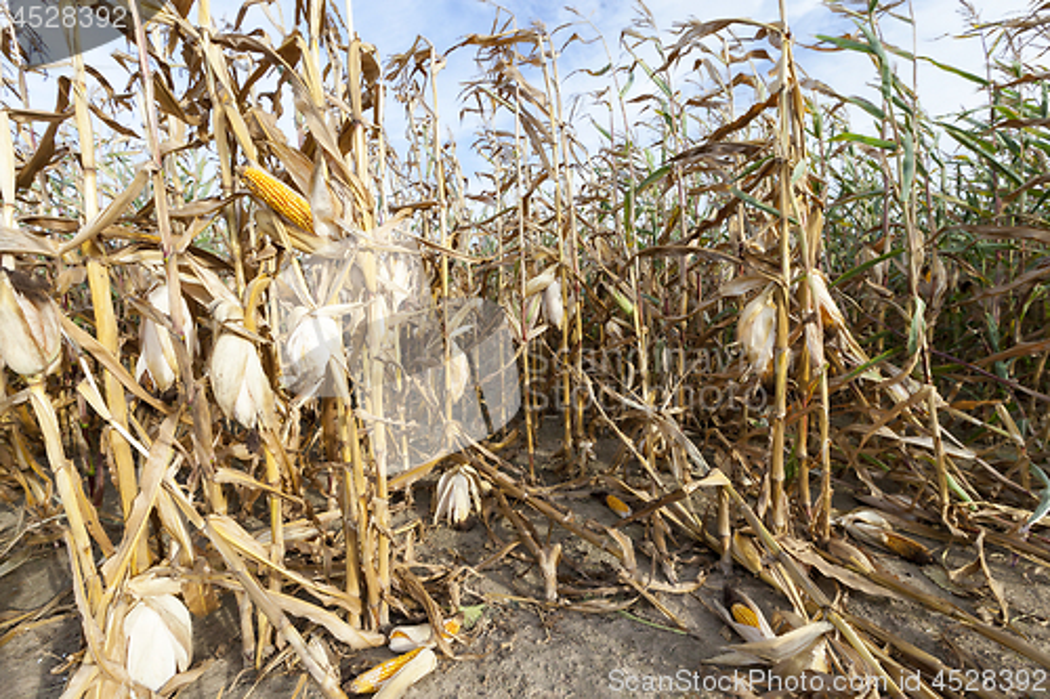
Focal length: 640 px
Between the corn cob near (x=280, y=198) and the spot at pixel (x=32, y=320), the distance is 0.42 m.
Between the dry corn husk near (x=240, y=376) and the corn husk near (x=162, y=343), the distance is 0.21 m.
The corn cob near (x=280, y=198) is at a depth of 1.08 m.
